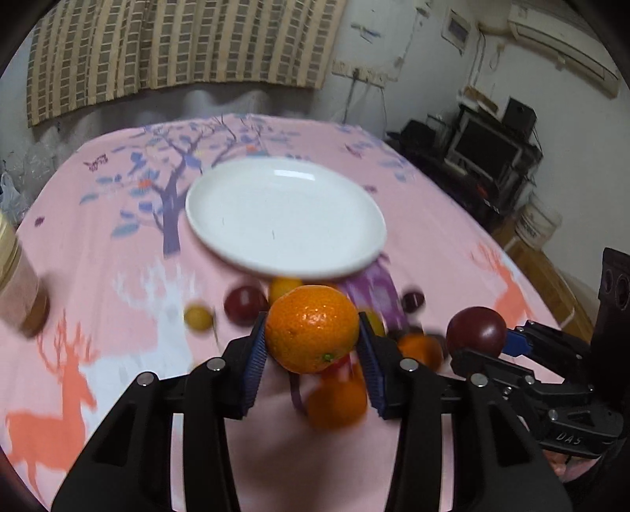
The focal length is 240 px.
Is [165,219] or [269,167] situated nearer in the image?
[165,219]

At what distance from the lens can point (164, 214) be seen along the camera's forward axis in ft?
0.902

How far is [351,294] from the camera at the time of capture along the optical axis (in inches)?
9.96

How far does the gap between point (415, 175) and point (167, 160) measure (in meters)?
0.541

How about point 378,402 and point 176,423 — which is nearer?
point 378,402

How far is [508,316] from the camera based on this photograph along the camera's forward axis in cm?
27.2

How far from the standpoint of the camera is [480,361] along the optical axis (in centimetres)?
10.2

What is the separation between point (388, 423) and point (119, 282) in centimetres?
28.8

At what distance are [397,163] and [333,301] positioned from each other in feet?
1.802

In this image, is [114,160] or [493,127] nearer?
[114,160]

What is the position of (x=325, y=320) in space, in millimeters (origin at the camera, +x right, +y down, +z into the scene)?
(6, 27, 107)

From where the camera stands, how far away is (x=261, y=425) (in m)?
0.146

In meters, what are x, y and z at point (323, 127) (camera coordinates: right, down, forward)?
(0.037, -0.406, 0.666)

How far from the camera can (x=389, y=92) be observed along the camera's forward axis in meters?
1.097

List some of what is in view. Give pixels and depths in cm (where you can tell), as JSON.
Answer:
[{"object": "purple bag", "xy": [374, 292], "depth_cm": 26.2}, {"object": "jar", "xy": [20, 284]}, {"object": "small yellow fruit", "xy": [198, 318], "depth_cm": 17.9}, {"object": "orange mandarin", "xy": [311, 329], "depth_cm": 10.4}, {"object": "white plate", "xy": [284, 213], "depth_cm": 32.2}, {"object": "red plum", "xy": [246, 305], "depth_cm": 18.6}]

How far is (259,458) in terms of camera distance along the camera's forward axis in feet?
0.416

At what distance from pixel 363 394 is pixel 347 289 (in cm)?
12.2

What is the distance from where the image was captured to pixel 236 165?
13.47 inches
